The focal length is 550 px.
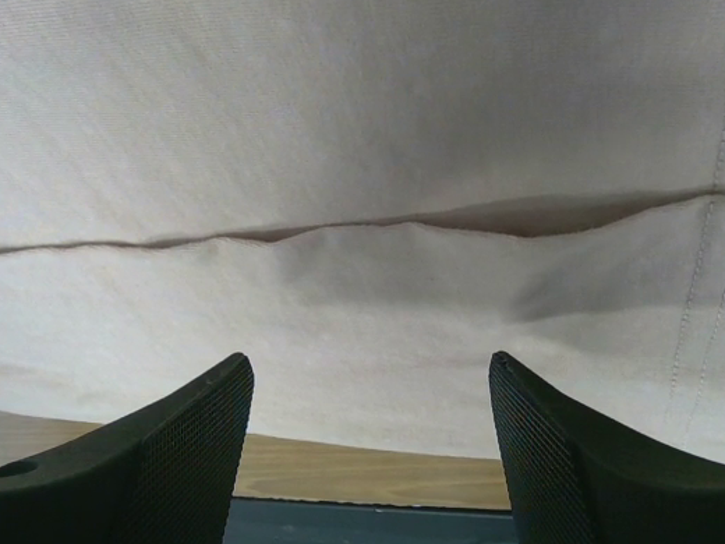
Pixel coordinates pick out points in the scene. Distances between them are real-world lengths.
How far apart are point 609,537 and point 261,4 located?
0.350ft

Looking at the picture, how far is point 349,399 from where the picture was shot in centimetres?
22.1

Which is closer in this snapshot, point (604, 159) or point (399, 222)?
point (604, 159)

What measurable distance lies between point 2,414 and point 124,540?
354mm

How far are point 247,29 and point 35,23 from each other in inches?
1.99

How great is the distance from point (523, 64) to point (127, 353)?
206 millimetres

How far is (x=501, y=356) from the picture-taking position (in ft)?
0.46

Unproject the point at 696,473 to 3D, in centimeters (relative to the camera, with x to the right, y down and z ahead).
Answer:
(4.2, 2.5, 6.5)

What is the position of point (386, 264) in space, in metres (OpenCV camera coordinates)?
(0.007, -0.002, 0.153)

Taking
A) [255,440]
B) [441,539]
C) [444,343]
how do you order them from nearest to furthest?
[444,343] → [255,440] → [441,539]

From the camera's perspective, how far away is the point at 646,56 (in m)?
0.09

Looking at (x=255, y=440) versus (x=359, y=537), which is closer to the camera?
(x=255, y=440)

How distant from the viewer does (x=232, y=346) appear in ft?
0.69

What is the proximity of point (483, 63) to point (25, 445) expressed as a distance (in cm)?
44.1

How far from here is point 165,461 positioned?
9.2cm

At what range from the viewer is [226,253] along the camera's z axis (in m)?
0.17

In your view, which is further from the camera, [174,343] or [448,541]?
[448,541]

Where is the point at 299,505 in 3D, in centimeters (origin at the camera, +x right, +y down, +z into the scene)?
(-4.1, 15.1, 35.1)

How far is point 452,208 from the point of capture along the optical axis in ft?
0.43

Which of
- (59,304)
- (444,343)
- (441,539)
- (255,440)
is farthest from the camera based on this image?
(441,539)

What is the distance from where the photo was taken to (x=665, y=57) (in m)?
0.09

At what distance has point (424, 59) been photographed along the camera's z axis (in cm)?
10.6
